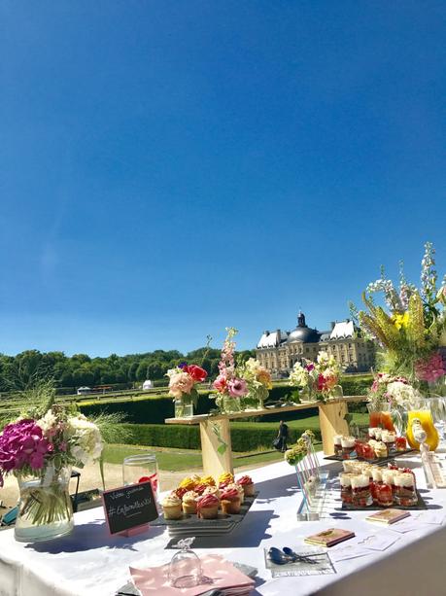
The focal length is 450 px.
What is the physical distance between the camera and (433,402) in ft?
11.1

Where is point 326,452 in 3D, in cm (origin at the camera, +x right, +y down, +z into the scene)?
(91, 136, 397)

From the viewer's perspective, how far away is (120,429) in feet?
8.68

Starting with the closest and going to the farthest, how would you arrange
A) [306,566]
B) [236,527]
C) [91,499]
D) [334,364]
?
[306,566], [236,527], [91,499], [334,364]

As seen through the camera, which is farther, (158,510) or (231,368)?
(231,368)

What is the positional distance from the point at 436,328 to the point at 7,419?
3.15 meters

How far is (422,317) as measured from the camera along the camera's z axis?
3.56m

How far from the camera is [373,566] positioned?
160cm

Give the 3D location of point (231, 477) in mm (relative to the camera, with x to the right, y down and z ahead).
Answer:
(48, 983, 2469)

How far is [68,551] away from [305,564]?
3.43ft

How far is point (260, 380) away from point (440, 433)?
4.75 feet

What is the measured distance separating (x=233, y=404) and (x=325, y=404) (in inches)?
45.6

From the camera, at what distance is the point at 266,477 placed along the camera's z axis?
3.32 metres

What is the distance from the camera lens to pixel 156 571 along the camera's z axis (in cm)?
162

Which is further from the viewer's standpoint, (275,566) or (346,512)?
(346,512)

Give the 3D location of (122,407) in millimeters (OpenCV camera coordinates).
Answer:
(-5180, 5683, 23375)

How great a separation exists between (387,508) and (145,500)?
120 cm

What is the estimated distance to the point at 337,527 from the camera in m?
2.05

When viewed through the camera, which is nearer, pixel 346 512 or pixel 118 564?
pixel 118 564

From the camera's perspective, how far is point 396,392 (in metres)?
3.58

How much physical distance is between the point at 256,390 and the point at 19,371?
160 cm

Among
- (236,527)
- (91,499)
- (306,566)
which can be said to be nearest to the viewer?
(306,566)

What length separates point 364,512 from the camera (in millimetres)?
2225
